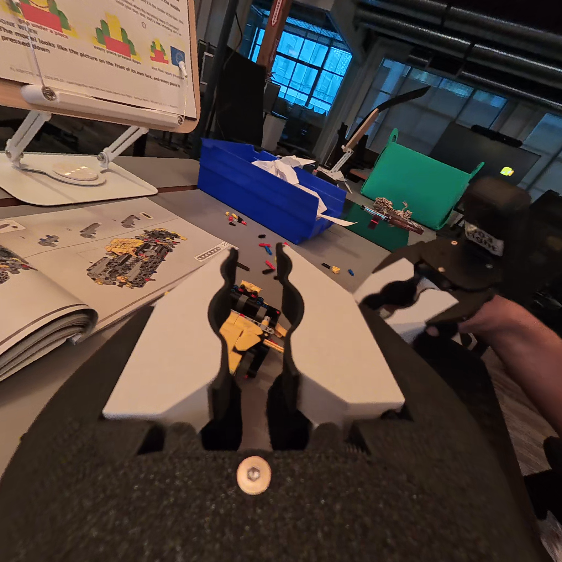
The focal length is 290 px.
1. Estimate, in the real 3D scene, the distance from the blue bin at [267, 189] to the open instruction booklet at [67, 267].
The Euclidean distance from the blue bin at [267, 189] to the open instruction booklet at [67, 267] measures 366 mm.
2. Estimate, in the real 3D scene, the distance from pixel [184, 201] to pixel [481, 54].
The Euclidean distance from pixel [184, 201] to pixel [481, 54] measures 6285 mm.
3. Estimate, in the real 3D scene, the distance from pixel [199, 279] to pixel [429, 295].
The Euclidean distance from pixel [199, 279] to pixel [429, 295] measures 251 mm.
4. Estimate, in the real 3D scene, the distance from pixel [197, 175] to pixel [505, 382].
The Euclidean distance from pixel [197, 175] to pixel [505, 382] measures 2246 mm.
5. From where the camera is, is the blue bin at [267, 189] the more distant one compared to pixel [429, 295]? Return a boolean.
True
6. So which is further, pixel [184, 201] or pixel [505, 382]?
From the camera's viewpoint, the farther of pixel [184, 201] and pixel [505, 382] is pixel [505, 382].
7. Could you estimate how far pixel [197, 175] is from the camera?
Pixel [197, 175] lies at roughly 694 mm from the camera.
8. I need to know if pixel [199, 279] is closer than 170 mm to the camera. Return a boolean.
True
